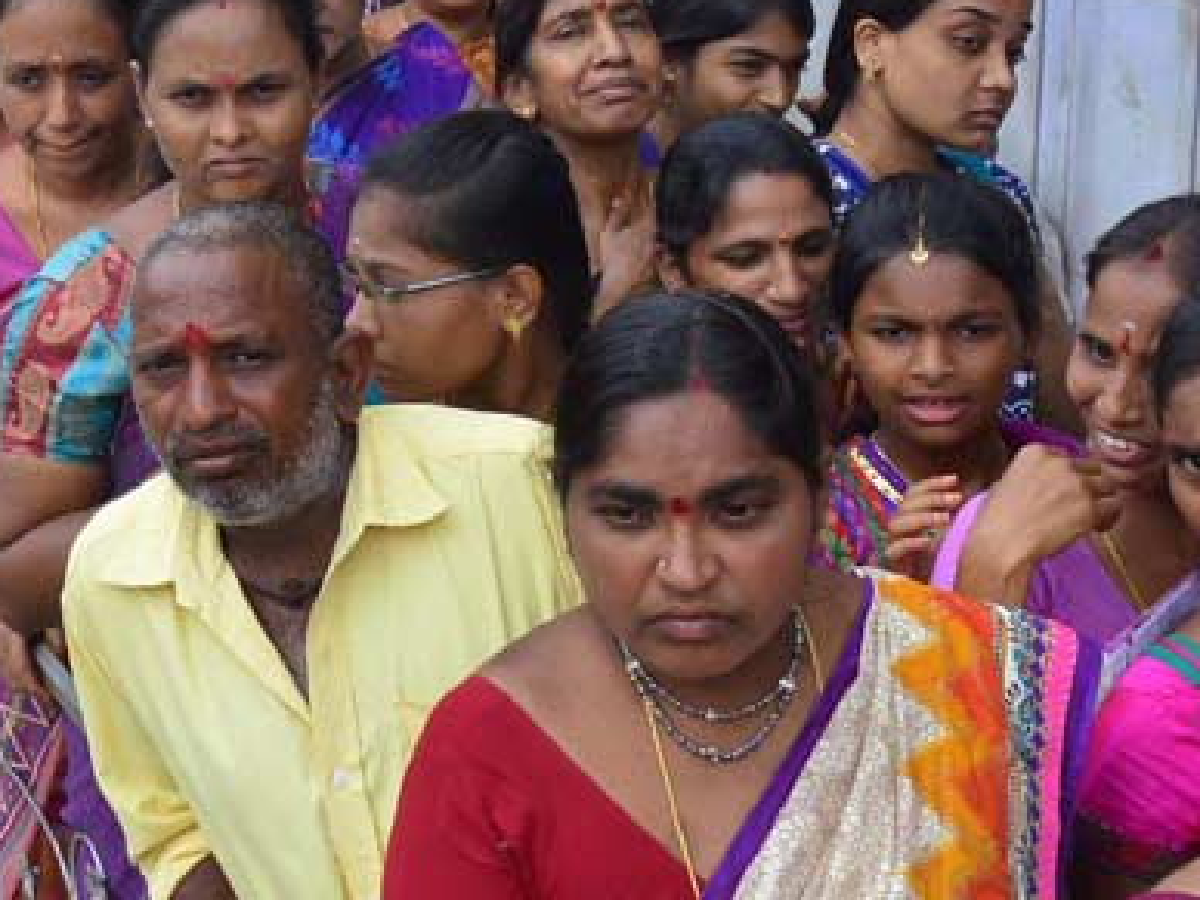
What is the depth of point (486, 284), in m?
2.744
